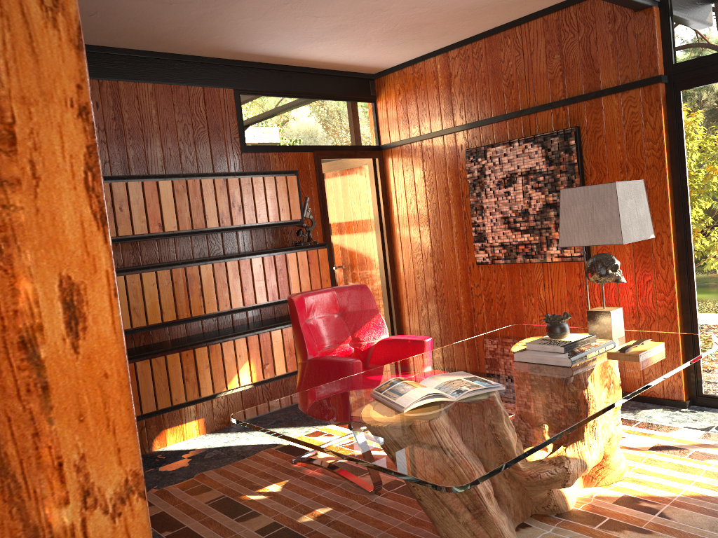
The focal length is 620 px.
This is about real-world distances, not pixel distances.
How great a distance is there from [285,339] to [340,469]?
1.30 meters

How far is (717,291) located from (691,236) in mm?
346

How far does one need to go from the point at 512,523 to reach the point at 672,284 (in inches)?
77.2

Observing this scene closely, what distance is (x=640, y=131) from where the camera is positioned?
3.72 meters

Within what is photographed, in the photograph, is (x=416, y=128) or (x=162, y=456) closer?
(x=162, y=456)

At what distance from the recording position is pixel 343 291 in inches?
145

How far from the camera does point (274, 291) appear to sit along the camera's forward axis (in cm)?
428

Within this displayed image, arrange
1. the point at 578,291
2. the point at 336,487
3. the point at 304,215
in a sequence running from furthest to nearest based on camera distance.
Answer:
the point at 304,215, the point at 578,291, the point at 336,487

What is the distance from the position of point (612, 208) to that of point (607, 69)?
1.50m

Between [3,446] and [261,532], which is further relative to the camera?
[261,532]

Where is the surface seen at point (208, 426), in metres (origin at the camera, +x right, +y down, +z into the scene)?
(-1.04, 1.09, 4.28)

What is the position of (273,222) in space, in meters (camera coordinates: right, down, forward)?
(-0.59, -0.32, 4.32)

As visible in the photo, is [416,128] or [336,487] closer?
[336,487]

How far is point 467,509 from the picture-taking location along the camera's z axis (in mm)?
2204

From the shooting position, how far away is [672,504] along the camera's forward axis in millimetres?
2591

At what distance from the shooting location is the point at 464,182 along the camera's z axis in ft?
15.6

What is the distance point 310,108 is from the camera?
4.93 meters

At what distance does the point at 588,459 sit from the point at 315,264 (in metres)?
2.43

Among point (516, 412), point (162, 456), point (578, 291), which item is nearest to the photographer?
point (516, 412)

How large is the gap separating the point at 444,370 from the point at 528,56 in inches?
100

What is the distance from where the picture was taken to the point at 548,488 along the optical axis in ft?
8.08

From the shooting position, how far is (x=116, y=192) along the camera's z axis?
11.8 feet

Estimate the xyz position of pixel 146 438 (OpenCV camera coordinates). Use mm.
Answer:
(-1367, 1088, 3994)
